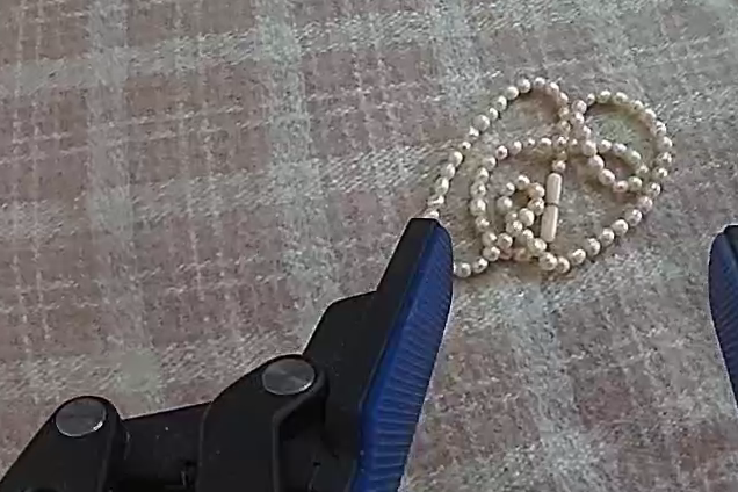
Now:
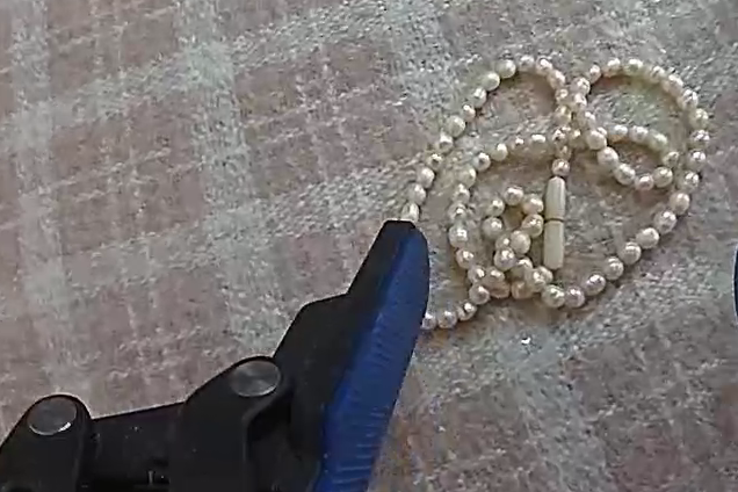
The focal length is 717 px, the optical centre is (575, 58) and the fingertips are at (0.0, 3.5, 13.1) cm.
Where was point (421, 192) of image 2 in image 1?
[451, 170]
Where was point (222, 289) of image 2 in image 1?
[279, 227]
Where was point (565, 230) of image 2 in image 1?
[558, 213]
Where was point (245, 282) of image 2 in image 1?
[300, 223]
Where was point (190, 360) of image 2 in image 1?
[245, 284]
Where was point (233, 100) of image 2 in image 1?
[300, 75]
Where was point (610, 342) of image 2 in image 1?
[584, 304]
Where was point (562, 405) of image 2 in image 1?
[544, 348]
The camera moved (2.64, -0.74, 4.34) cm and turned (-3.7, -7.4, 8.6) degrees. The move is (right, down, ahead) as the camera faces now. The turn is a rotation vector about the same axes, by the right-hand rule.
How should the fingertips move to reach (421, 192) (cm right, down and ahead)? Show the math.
In image 1: (451, 170)
Lens distortion: small
With the camera's turn undone = (451, 170) rotated by (3.7, 7.4, -8.6) degrees = (559, 132)
Shift in x = 559 - 421 = 138 px
Pixels from centre = 559 - 575 = -16 px
Depth = (focal length · move right - pixels from centre · move ahead) / shift = (717 · 2.64 - (-16) · 4.34) / 138 = (1892.88 - (-69.44)) / 138 = 1962.32 / 138 = 14.2 cm
Right of the camera = (x - centre x) · depth / focal length = (421 - 575) · 14.2 / 717 = -3.0 cm
Down from the camera = (y - centre y) · depth / focal length = (192 - 58) · 14.2 / 717 = 2.7 cm
Offset = (right, down, depth) - fingertips = (-3.0, 2.7, 14.2) - (0.0, 3.5, 13.1) = (-3.0, -0.8, 1.1) cm
Would the fingertips close on that exact spot? maybe
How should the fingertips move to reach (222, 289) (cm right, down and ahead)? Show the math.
In image 1: (279, 227)
Lens distortion: too large to triangulate
Depth by eye ≈ 12.5 cm
Right of the camera ≈ -7.0 cm
Down from the camera ≈ 4.6 cm
Offset = (right, down, depth) - fingertips = (-7.0, 4.6, 12.5) - (0.0, 3.5, 13.1) = (-7.0, 1.1, -0.6) cm
Would the fingertips close on that exact spot? no
